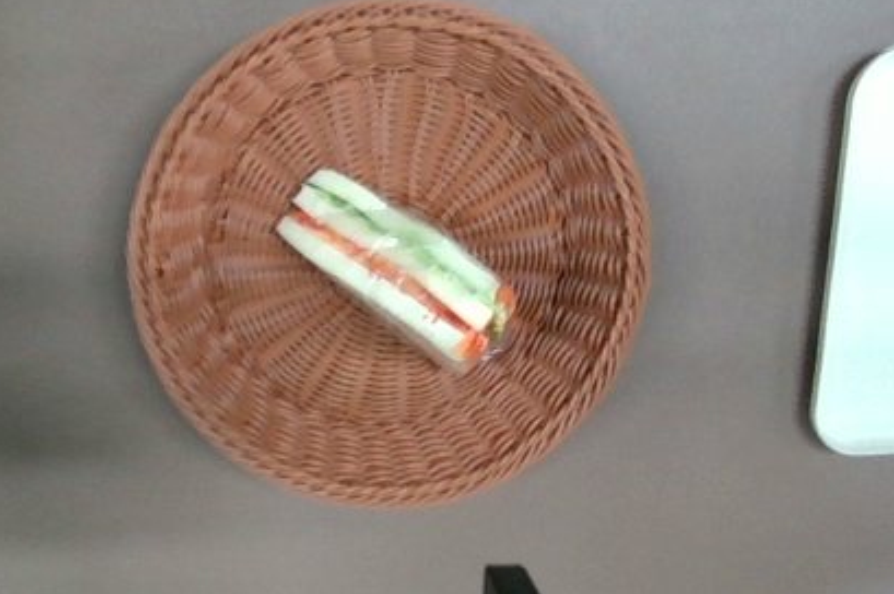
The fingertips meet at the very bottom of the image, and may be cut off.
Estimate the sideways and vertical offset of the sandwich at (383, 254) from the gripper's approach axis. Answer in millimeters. right 35 millimeters, up 29 millimeters
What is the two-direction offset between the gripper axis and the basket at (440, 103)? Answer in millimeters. right 71 millimeters, up 110 millimeters
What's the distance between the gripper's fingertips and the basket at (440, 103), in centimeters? 37.9 centimeters
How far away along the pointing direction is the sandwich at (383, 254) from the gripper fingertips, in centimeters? 28.5 centimeters
